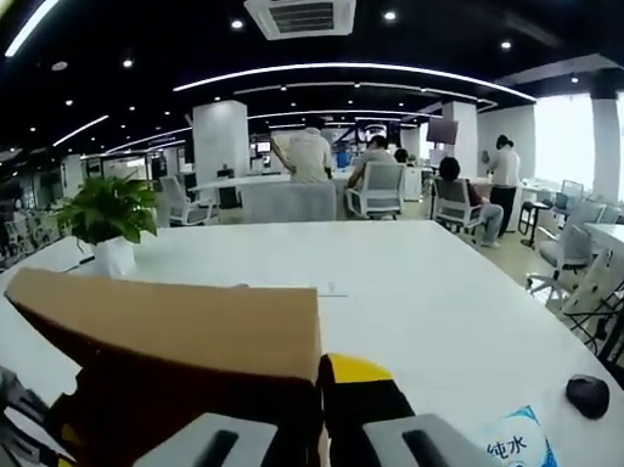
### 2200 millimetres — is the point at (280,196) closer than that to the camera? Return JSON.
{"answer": true}

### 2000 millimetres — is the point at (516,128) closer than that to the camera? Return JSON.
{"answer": false}

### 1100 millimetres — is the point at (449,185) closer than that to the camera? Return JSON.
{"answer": false}

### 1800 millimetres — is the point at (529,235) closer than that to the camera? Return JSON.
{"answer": false}

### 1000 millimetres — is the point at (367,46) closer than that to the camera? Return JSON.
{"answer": false}

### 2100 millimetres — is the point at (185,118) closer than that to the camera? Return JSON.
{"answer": false}

